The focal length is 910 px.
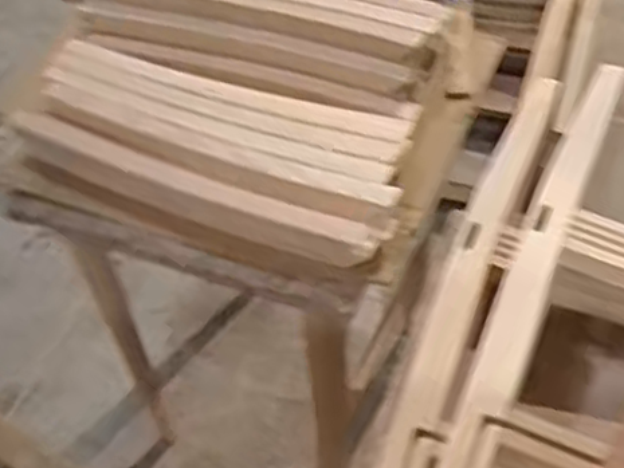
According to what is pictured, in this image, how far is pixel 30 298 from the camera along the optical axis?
1.837 m

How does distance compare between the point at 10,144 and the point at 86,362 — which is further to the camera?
the point at 86,362

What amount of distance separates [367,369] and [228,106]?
48.4cm

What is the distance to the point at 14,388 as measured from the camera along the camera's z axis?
179.5 centimetres

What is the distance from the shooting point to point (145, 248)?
1.055 m

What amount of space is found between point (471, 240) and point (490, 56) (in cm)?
38.7

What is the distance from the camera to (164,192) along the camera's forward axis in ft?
3.193

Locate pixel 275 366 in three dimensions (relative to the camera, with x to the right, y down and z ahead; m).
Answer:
(-0.065, 0.238, 1.637)

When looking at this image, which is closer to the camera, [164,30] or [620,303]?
[620,303]

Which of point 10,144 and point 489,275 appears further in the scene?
point 10,144

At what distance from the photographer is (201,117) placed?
3.806 feet

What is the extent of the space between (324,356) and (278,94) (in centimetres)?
34.2

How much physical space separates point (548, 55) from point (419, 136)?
0.757 metres

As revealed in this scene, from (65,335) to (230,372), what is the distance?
0.391m

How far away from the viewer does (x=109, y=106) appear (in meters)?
1.125

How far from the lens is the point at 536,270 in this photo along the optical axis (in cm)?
77.5

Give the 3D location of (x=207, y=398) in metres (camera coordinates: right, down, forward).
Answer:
(-0.186, 0.292, 1.622)

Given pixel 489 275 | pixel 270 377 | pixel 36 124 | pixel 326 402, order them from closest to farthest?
pixel 489 275 < pixel 36 124 < pixel 326 402 < pixel 270 377

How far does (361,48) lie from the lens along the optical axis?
116.7 centimetres

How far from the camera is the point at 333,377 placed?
3.921 ft

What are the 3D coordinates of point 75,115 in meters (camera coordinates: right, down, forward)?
(-0.294, -0.147, 1.116)

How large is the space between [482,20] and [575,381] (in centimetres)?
115.8

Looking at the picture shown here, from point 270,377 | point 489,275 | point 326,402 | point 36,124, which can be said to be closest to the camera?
point 489,275
